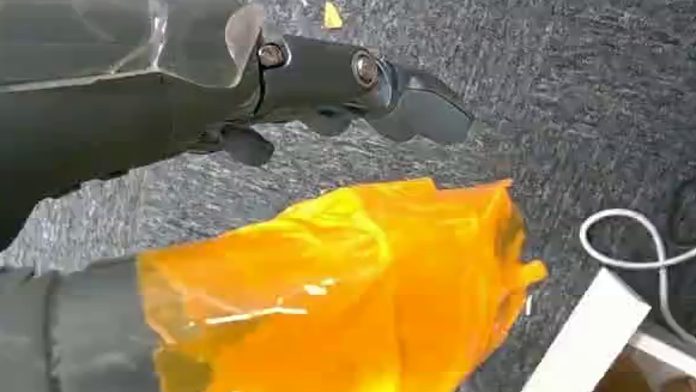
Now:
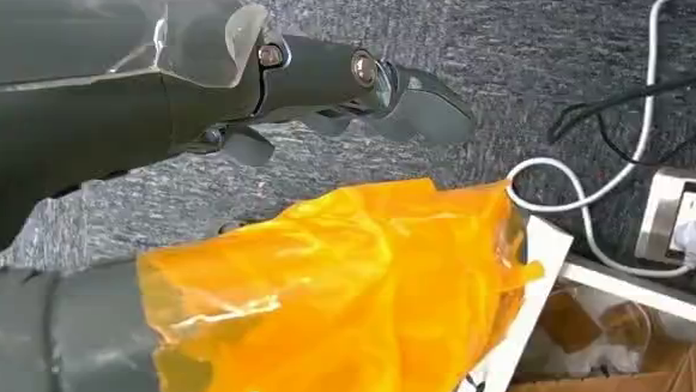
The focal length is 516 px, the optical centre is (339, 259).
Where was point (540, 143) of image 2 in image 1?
[626, 193]
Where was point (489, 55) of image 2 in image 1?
[584, 93]
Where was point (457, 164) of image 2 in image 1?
[530, 202]
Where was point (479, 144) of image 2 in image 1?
[558, 184]
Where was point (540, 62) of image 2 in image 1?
[639, 108]
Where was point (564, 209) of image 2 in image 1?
[640, 267]
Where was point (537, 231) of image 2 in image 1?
[603, 286]
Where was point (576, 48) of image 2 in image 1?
[683, 98]
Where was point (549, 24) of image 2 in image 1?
[656, 68]
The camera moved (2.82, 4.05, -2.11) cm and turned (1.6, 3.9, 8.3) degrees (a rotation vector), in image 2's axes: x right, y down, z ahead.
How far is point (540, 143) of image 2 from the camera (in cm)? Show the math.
Same point in image 1: (626, 193)
Lens distortion: small
With the camera's turn undone = (626, 193) rotated by (-1.6, -3.9, -8.3) degrees = (570, 173)
Disparity in x = 570 - 540 = 30 px
Pixels from centre = 570 - 339 = 231 px
Depth = (focal length * move right - pixels from centre * move ahead) / disparity = (516 * 2.82 - 231 * (-2.11)) / 30 = (1455.12 - (-487.41)) / 30 = 1942.53 / 30 = 64.8 cm
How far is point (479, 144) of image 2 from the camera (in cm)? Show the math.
Same point in image 1: (558, 184)
Lens distortion: small
With the camera's turn undone = (558, 184) rotated by (-1.6, -3.9, -8.3) degrees = (505, 173)
Disparity in y = 173 - 144 = 29 px
Pixels from centre = 173 - 259 = -86 px
Depth = (focal length * move down - pixels from centre * move ahead) / disparity = (516 * 4.05 - (-86) * (-2.11)) / 29 = (2089.8 - 181.46) / 29 = 1908.34 / 29 = 65.8 cm
